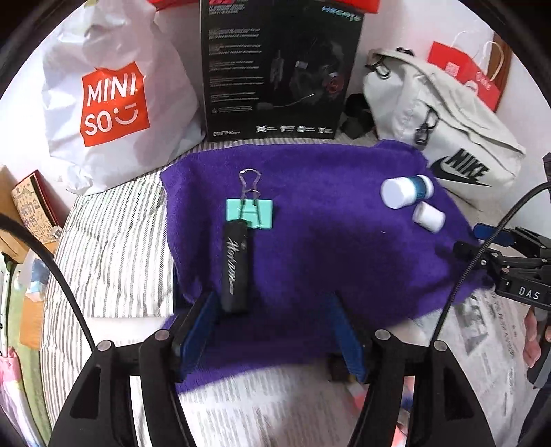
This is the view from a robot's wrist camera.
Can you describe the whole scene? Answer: A purple cloth is spread on a table, with a teal binder clip, a slim black item and a white bottle-like item lying on it. Behind it are a white Miniso bag, a tall black box and a white pouch. Black gripper fingers reach in from the bottom edge, and another gripper is visible at the right.
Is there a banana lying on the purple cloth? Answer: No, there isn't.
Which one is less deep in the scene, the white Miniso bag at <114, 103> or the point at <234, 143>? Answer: The white Miniso bag at <114, 103>
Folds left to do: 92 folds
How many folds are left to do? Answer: There are 92 folds left to do.
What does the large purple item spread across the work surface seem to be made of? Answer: It seems to be made of soft fabric.
